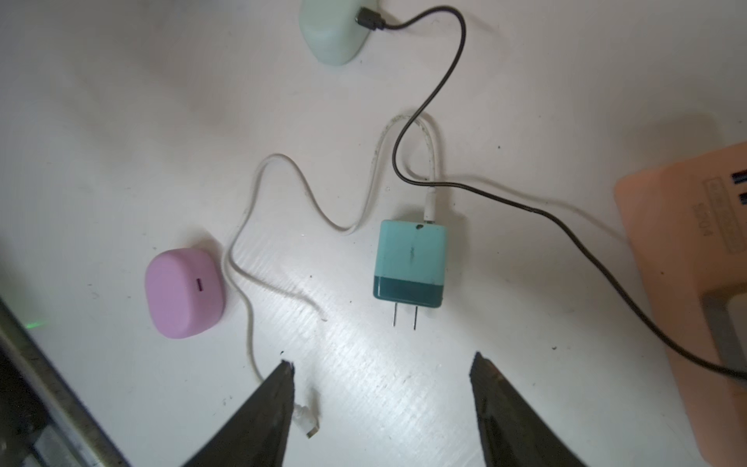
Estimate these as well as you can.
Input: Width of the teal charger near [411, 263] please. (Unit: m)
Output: around 0.040 m
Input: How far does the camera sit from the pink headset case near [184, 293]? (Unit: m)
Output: around 0.178 m
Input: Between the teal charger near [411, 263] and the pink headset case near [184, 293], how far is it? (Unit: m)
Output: around 0.156 m
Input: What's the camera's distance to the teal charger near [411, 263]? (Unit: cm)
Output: around 15.2 cm
